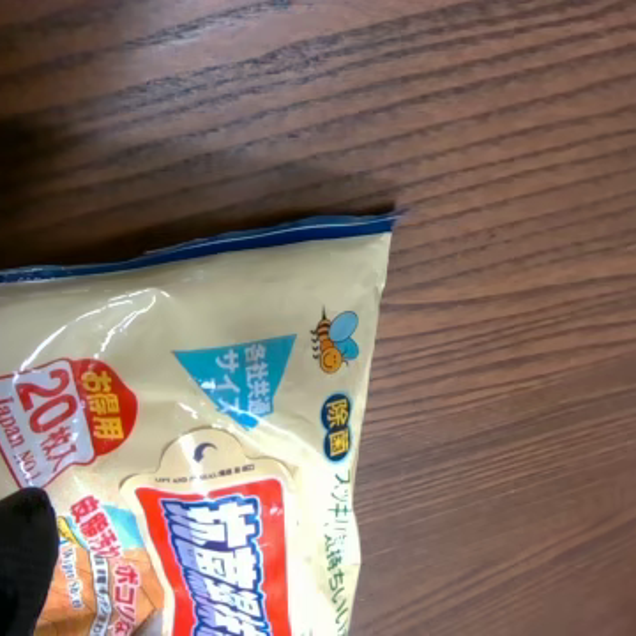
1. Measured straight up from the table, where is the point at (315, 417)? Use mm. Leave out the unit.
34
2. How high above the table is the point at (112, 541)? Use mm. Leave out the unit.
21
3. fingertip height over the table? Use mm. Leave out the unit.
94
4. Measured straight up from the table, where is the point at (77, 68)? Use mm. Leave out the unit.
0
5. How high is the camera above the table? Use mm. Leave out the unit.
157
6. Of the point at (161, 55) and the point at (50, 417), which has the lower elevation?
point at (161, 55)
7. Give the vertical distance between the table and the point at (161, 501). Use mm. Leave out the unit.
32
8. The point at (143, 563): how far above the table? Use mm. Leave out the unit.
21
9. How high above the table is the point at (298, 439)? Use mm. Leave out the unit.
36
